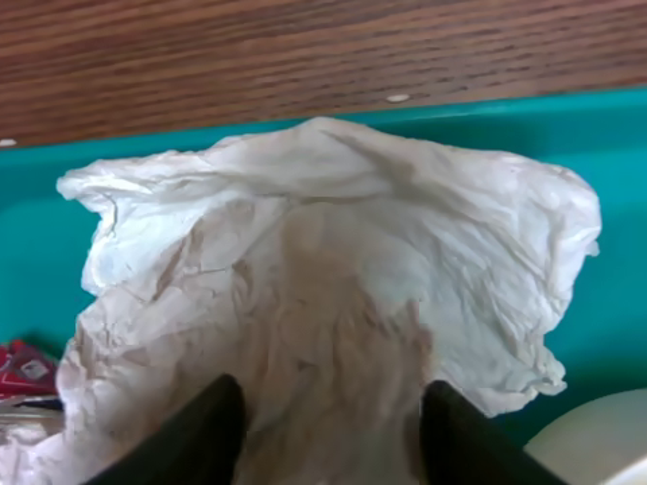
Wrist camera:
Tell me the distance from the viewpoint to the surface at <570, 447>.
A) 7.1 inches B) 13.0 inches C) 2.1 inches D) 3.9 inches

D

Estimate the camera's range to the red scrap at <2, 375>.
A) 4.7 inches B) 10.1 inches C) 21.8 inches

A

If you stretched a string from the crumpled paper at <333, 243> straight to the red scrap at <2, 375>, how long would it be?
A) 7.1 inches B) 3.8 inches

B

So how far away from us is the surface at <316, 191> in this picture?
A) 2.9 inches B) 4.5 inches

B

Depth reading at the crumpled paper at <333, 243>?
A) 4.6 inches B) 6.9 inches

A

